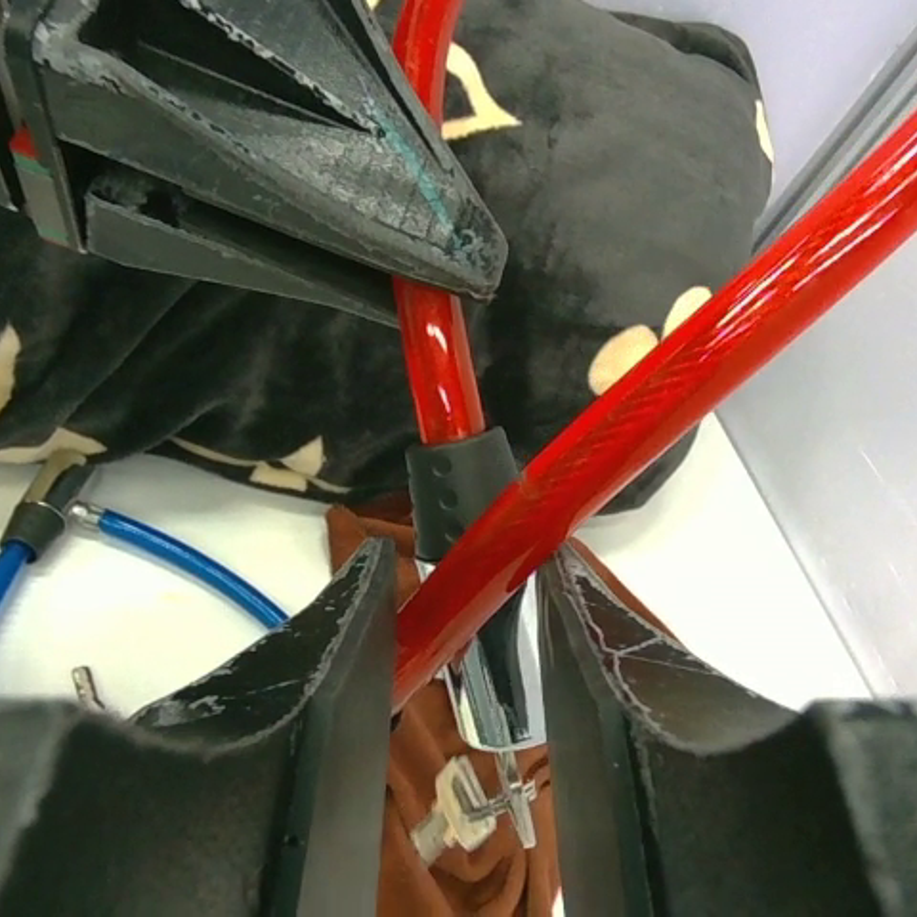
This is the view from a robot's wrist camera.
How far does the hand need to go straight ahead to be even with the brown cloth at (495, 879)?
Around 0.7 centimetres.
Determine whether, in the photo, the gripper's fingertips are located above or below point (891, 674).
Above.
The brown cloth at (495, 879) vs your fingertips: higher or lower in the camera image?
Lower.
